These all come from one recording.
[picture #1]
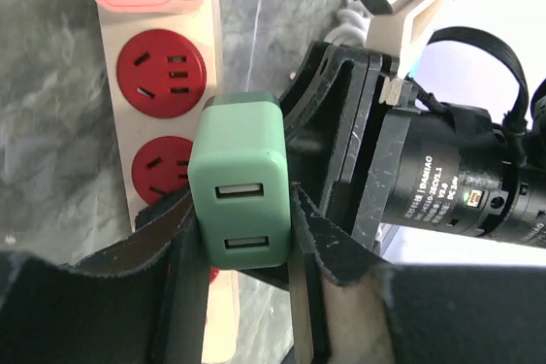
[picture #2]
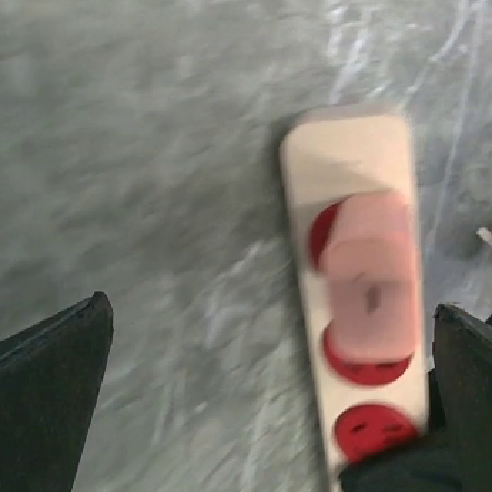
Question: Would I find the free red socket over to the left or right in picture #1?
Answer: left

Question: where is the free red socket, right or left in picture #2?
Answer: right

